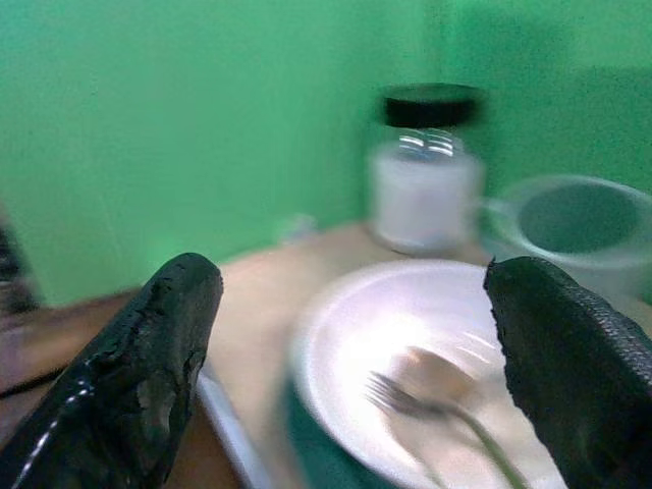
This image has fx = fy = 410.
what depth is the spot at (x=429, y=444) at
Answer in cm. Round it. 20 cm.
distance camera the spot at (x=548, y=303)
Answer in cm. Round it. 8 cm.
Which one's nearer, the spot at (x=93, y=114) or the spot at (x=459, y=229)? The spot at (x=93, y=114).
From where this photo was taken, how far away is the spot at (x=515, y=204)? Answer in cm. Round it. 26 cm.
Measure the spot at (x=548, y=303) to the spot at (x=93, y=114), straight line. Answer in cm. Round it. 34 cm.
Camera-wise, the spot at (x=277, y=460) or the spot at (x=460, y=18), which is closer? The spot at (x=277, y=460).
